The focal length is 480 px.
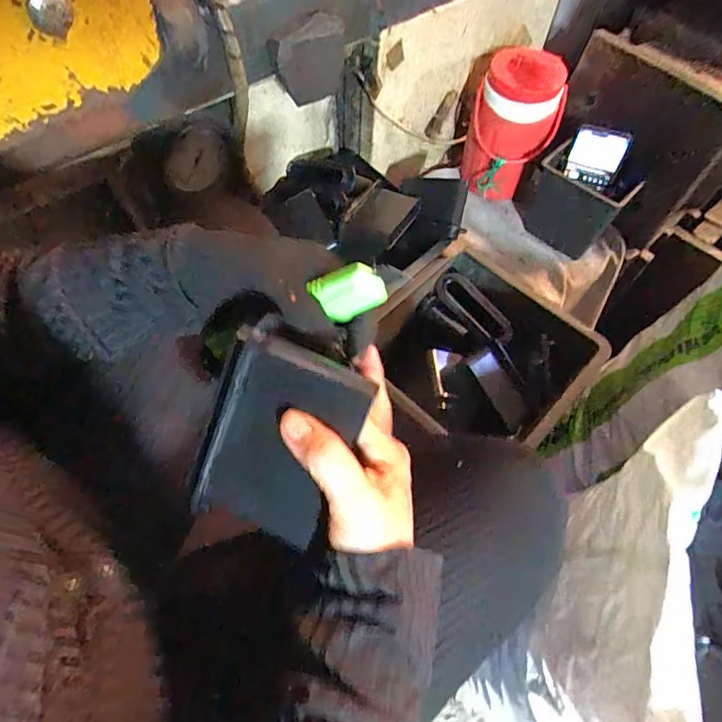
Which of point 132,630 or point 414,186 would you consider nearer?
point 132,630

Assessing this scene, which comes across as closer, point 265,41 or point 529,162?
point 265,41

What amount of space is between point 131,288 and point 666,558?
0.408 meters

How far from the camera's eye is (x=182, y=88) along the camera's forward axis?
0.452m

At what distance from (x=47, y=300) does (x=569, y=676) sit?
500 millimetres

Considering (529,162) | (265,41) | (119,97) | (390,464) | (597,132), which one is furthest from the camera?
(529,162)

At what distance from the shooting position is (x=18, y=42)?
1.107ft

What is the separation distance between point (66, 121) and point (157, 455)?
285 mm

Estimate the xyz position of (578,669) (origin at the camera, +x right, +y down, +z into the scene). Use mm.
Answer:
(181, 256, 399)

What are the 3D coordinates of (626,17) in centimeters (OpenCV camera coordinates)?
(50.7, -65.7, 91.7)

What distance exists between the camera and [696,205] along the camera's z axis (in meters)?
0.898

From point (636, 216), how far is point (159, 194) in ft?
2.342

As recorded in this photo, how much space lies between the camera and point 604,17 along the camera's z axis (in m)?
0.894

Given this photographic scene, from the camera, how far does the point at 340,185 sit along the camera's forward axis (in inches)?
26.82

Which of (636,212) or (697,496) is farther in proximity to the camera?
(636,212)

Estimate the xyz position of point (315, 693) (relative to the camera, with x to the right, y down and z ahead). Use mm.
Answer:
(-21, 152, 219)

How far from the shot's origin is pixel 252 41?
493mm

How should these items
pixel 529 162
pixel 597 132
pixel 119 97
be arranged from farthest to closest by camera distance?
pixel 529 162
pixel 597 132
pixel 119 97

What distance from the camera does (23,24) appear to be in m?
0.333

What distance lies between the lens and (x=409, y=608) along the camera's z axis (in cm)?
22.9

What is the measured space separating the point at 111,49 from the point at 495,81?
1.591 ft

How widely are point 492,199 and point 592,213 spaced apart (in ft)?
0.512

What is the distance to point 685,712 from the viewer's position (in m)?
0.299
